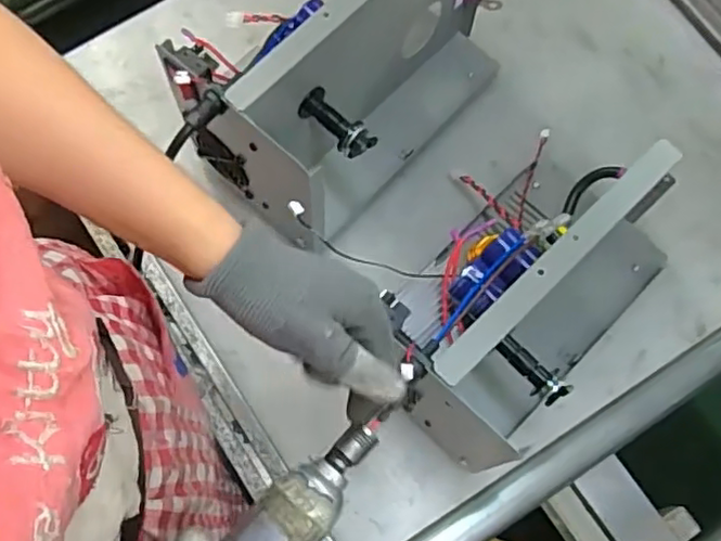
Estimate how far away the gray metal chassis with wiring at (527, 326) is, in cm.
54.0
